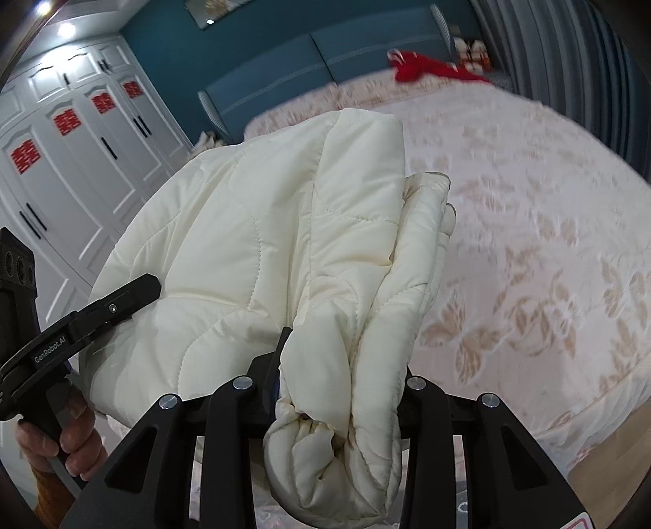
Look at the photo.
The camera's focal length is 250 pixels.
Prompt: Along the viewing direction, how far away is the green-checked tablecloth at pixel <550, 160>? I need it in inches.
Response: Green-checked tablecloth not found.

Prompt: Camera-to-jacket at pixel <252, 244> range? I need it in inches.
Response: About 5.0 inches.

